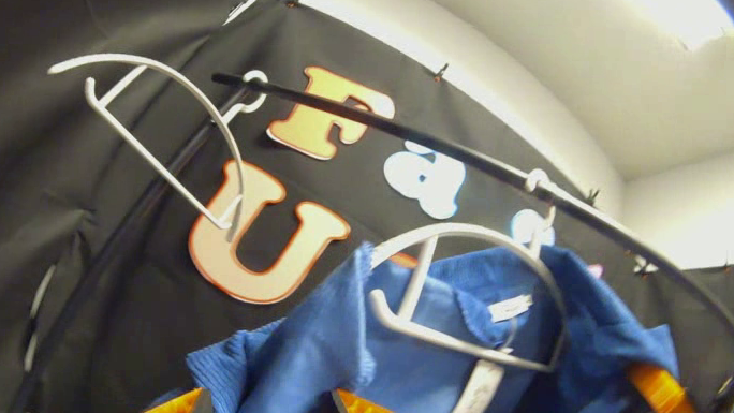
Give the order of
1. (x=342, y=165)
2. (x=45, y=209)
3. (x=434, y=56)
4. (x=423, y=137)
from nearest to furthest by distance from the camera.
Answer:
(x=423, y=137) → (x=45, y=209) → (x=342, y=165) → (x=434, y=56)

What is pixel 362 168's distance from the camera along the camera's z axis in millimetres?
861

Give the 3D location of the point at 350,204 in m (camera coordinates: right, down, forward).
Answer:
(-0.039, -0.006, 0.815)

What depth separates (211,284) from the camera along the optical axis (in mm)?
670

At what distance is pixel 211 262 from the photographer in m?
0.68

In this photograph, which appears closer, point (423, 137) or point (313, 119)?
point (423, 137)

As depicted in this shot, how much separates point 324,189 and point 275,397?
2.332ft

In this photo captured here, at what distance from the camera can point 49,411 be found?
0.43m

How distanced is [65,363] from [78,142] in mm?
621

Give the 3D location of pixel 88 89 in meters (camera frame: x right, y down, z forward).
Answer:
(-0.211, -0.114, 0.191)

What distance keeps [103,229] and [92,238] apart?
3.9cm

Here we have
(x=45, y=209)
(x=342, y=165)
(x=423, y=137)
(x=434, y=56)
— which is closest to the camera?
(x=423, y=137)

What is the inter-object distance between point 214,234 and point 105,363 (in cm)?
45.2

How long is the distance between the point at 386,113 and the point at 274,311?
0.67m

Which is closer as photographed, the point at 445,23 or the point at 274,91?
the point at 274,91

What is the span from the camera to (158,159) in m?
0.72

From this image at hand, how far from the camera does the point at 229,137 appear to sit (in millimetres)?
387

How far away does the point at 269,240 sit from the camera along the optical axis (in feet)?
2.39

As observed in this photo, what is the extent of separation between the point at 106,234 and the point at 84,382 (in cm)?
43.6

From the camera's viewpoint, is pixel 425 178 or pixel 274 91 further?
pixel 425 178

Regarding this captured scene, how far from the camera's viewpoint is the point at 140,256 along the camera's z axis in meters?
0.65

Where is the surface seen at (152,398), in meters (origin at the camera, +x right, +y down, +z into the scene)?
(-0.452, 0.496, 0.543)

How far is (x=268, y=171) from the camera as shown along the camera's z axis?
781 millimetres
